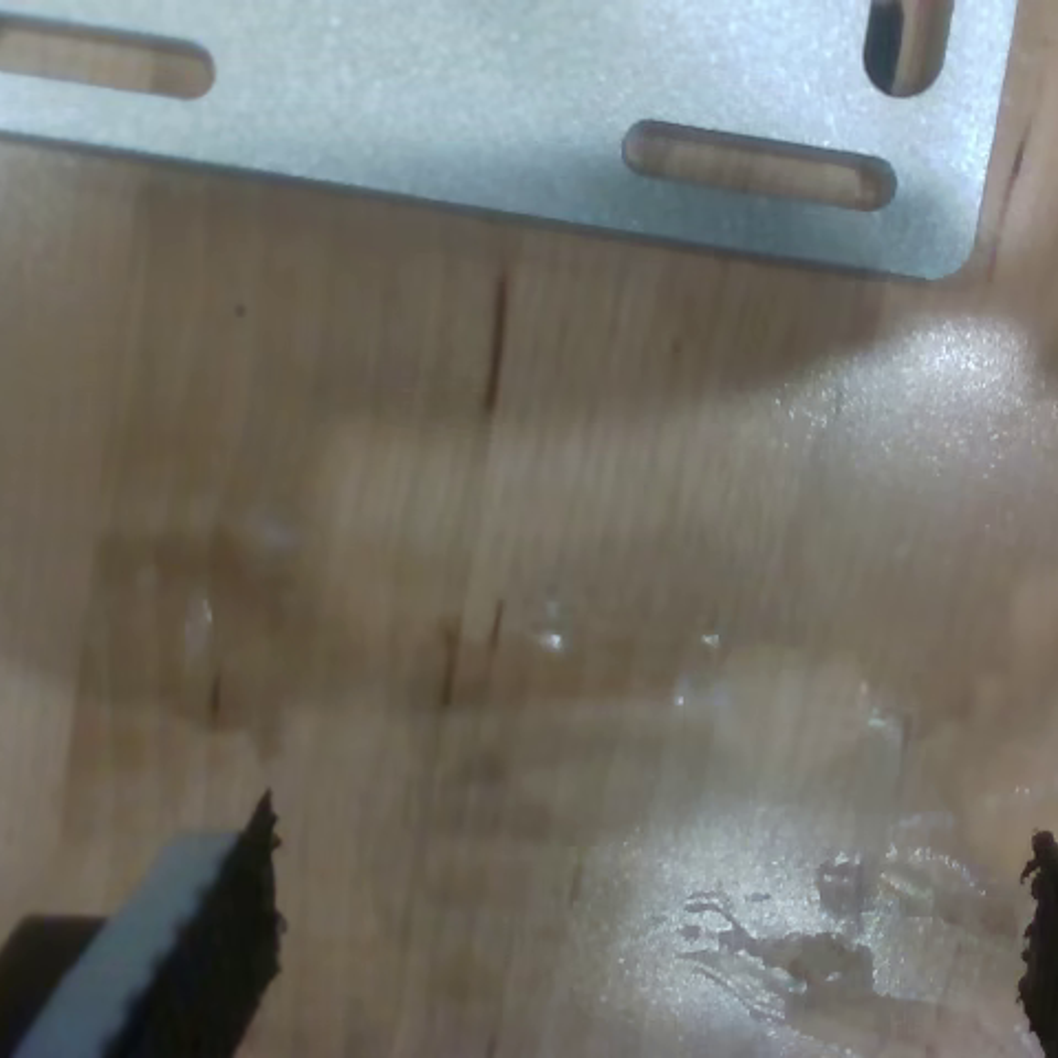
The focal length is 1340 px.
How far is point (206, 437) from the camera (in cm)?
16.0
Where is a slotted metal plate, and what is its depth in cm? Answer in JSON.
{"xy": [492, 113], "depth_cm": 15.2}
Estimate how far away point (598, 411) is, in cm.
16.2
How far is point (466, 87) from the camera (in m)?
0.151
